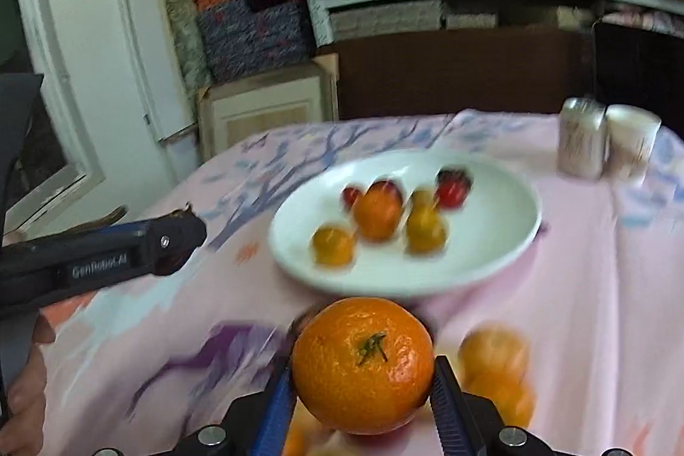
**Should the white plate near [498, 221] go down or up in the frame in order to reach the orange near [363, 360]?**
down

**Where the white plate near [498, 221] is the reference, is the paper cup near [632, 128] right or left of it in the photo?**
right

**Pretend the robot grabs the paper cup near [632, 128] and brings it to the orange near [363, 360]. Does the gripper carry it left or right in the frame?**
left

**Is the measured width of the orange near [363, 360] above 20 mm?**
yes

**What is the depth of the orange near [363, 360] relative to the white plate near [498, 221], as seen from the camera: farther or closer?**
closer

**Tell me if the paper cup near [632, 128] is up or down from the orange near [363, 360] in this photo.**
up

